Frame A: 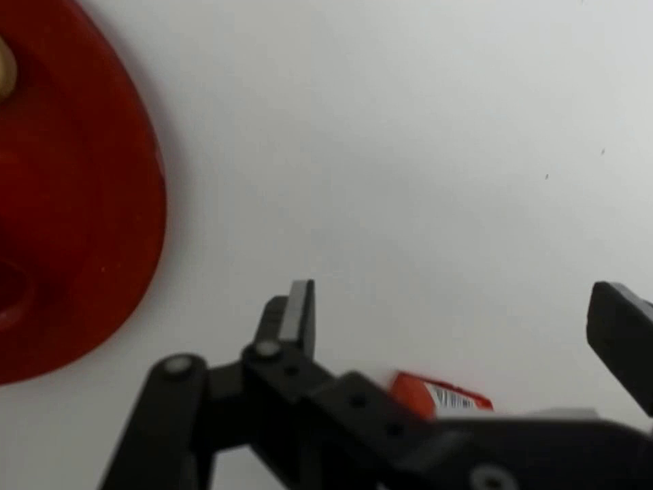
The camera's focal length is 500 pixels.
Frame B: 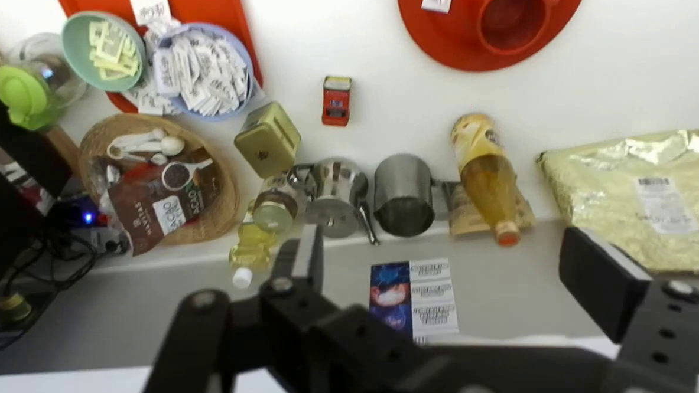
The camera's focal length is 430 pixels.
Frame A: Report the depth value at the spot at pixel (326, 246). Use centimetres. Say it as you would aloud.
Thirty centimetres.
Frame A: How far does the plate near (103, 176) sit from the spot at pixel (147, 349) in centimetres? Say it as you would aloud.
Twelve centimetres.
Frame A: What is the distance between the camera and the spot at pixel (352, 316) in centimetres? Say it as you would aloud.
Thirty-two centimetres.
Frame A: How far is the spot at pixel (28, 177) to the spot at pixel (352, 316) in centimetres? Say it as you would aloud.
Twenty centimetres.
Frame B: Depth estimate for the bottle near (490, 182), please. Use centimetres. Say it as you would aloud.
Sixty centimetres.
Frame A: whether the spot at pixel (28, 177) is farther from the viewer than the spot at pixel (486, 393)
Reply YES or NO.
NO.
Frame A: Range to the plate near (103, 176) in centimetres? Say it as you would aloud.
Twenty-eight centimetres.
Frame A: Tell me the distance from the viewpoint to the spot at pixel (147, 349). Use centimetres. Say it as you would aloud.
Thirty-three centimetres.
